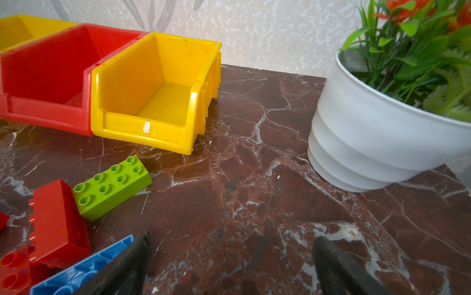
**Question:** How far forward is the lime green brick @ (111, 188), measured from the fingertips along where the gripper points?
**Answer:** 7.0 centimeters

**Question:** Gripper needs to face the red bin @ (48, 110). What's the shift across and up/down?
**Answer:** 21.8 centimeters left, then 3.8 centimeters up

**Question:** How far am I from the plant pot @ (369, 137), measured at the fingertips?
**Answer:** 13.8 centimeters

**Question:** In this wrist-cam shot, is the red brick @ (60, 224) right of the fingers? Answer yes or no.
**Answer:** no

